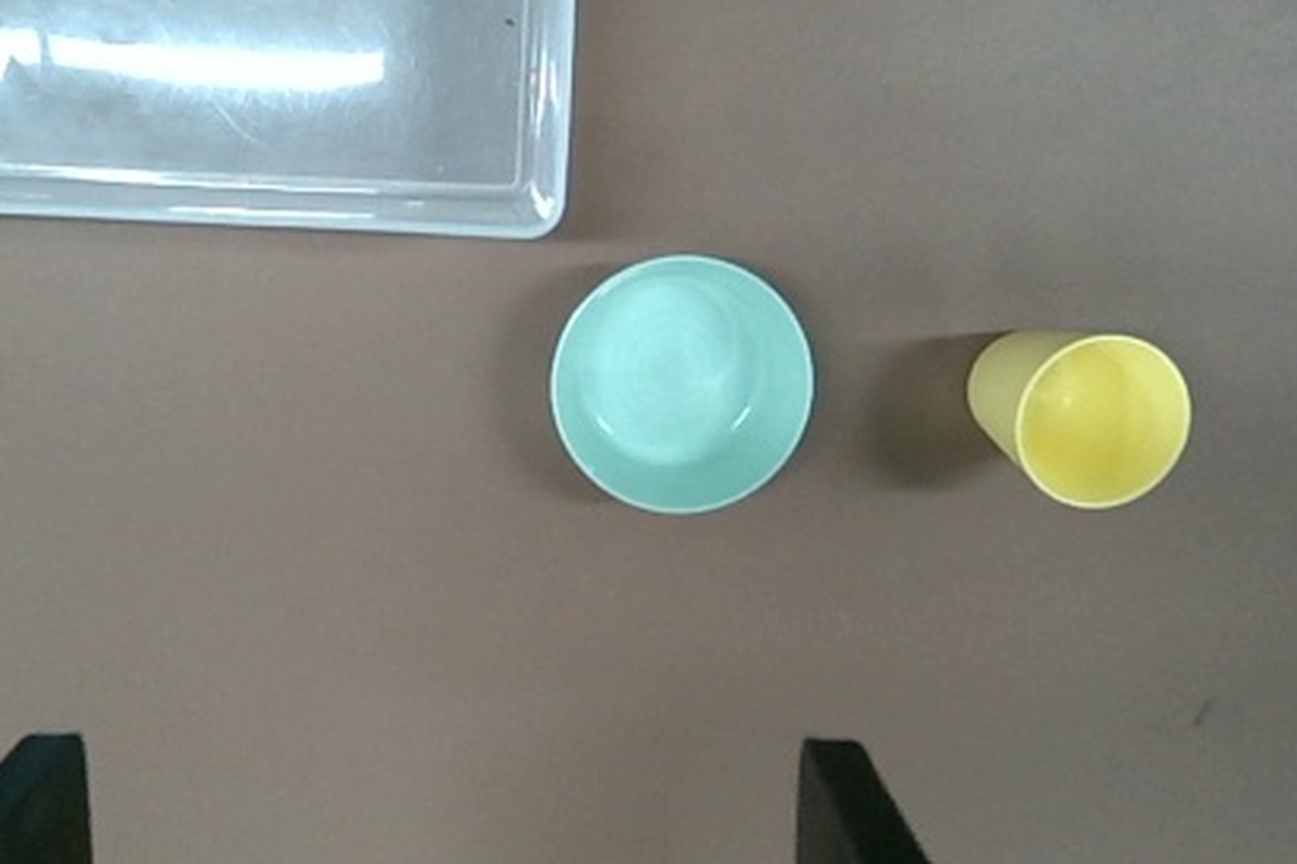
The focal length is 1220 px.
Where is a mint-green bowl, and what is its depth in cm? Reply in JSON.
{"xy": [679, 372], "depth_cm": 60.4}
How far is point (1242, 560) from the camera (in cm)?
62.8
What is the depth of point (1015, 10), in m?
0.578
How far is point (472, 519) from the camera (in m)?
0.614
